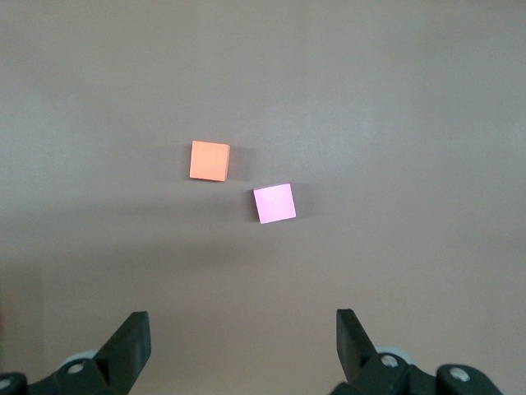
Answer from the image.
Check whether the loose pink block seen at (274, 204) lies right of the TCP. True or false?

True

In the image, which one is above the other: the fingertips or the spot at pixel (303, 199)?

The spot at pixel (303, 199)

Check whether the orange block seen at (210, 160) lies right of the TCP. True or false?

False

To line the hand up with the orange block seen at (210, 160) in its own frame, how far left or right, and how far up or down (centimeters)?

8 centimeters to the left; 8 centimeters up

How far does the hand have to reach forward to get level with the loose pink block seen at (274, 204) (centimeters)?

38 centimeters

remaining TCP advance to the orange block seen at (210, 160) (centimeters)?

38 centimeters

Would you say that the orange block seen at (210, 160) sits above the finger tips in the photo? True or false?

True

